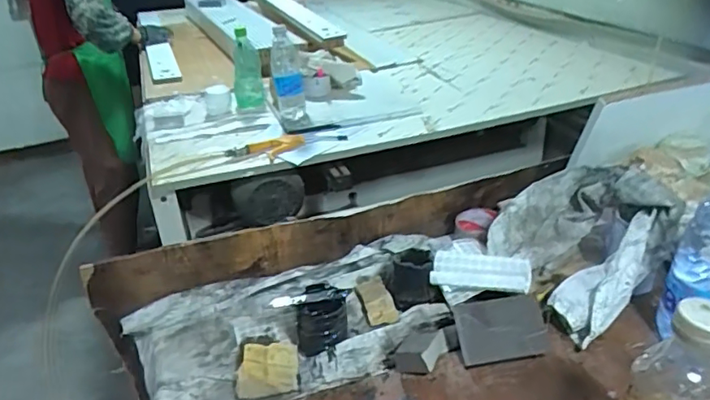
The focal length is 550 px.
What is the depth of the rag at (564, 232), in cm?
73.6
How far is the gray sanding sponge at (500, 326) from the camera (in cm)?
65.9
